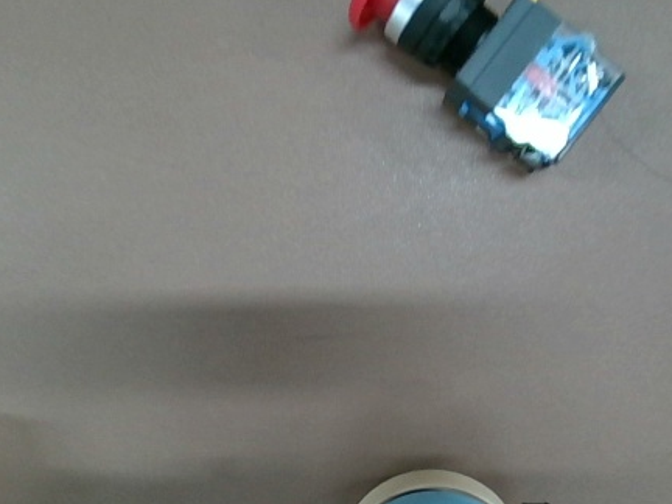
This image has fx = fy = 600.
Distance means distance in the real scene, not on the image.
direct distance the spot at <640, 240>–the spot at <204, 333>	15.1 centimetres.
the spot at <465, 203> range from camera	20.0 centimetres.
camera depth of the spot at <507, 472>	19.9 centimetres.
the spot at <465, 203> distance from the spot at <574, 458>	9.6 centimetres.
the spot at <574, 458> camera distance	19.7 centimetres.
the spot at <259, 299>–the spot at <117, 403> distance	6.2 centimetres.
